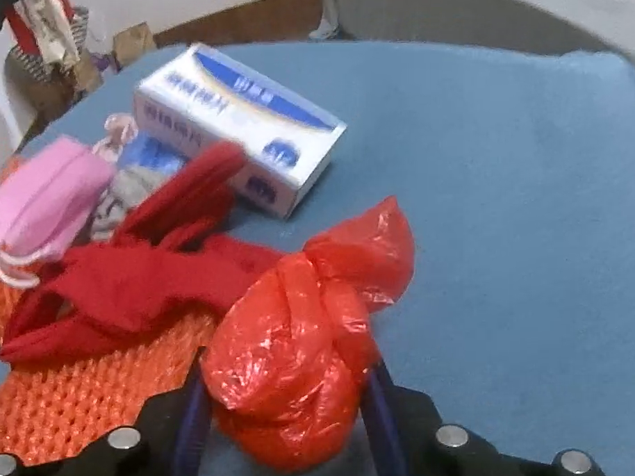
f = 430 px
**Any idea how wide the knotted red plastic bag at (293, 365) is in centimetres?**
3.8

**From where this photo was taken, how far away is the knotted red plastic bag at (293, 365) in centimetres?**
9.4

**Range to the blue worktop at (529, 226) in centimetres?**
17.8

